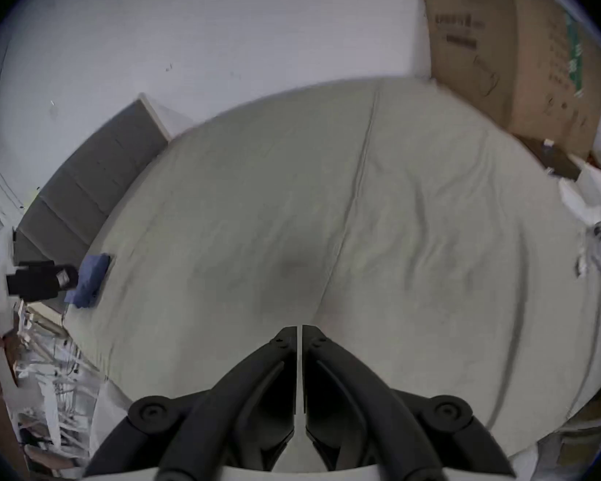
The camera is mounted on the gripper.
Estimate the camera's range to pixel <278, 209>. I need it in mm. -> 325mm.
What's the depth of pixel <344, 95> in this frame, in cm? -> About 59cm from the camera.
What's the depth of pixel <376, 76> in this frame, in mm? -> The camera is 710mm from pixel <376, 76>.
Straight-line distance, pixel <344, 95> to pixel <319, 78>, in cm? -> Roughly 32cm in a straight line.
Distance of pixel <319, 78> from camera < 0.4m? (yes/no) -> no
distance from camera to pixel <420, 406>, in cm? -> Somewhere near 4cm.
